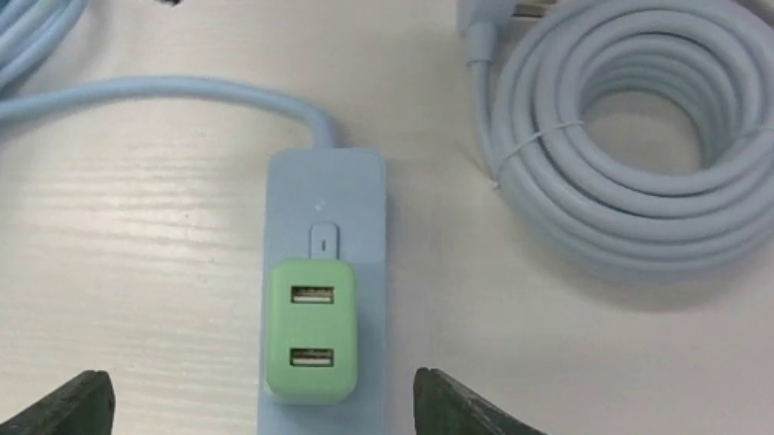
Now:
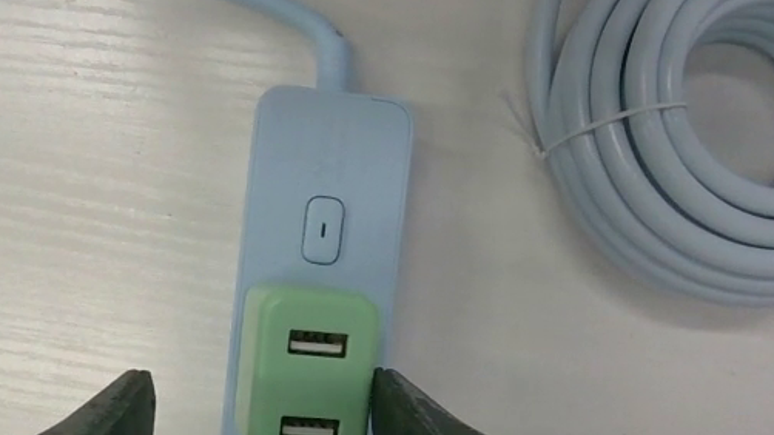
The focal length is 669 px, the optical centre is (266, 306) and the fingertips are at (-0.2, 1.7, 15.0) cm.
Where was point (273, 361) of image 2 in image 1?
[281, 311]
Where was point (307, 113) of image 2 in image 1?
[304, 164]
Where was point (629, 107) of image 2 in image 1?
[540, 129]
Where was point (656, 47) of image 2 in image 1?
[552, 85]
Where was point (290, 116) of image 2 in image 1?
[292, 167]
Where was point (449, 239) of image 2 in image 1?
[432, 257]
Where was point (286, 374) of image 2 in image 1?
[290, 318]
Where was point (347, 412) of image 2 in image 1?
[339, 343]
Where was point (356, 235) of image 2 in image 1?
[349, 246]
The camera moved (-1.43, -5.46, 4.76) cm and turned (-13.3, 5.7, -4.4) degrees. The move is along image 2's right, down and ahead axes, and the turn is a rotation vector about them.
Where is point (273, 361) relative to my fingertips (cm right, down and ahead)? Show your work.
Match in image 1: (281, 311)
Lens distortion: small
Without the rotation = (281, 311) rotated by (13.3, -5.7, 4.4) degrees = (219, 152)
Parallax in y = 152 - 361 = -209 px
Pixels from centre = 152 - 306 = -154 px
Depth = (focal length * move down - pixels from centre * move ahead) / parallax = (669 * (-5.46) - (-154) * 4.76) / (-209) = (-3652.74 - (-733.04)) / (-209) = -2919.7 / (-209) = 14.0 cm
Right of the camera = (x - centre x) * depth / focal length = (273 - 266) * 14.0 / 669 = 0.1 cm
Down from the camera = (y - centre y) * depth / focal length = (361 - 306) * 14.0 / 669 = 1.2 cm
From the fingertips = (right, down, depth) - fingertips = (0.1, 1.2, 14.0) - (-0.2, 1.7, 15.0) = (0.3, -0.5, -1.0) cm
If I closed now, would that point be between the fingertips? maybe
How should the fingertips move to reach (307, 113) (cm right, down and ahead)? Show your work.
Match in image 1: (304, 164)
Lens distortion: small
Without the rotation = (304, 164) rotated by (13.3, -5.7, 4.4) degrees = (255, -8)
Parallax in y = -8 - 113 = -121 px
Pixels from centre = -8 - 306 = -314 px
Depth = (focal length * move down - pixels from centre * move ahead) / parallax = (669 * (-5.46) - (-314) * 4.76) / (-121) = (-3652.74 - (-1494.64)) / (-121) = -2158.1 / (-121) = 17.8 cm
Right of the camera = (x - centre x) * depth / focal length = (307 - 266) * 17.8 / 669 = 1.1 cm
Down from the camera = (y - centre y) * depth / focal length = (113 - 306) * 17.8 / 669 = -5.1 cm
From the fingertips = (right, down, depth) - fingertips = (1.1, -5.1, 17.8) - (-0.2, 1.7, 15.0) = (1.3, -6.8, 2.8) cm
If I closed now, would that point be between the fingertips? no
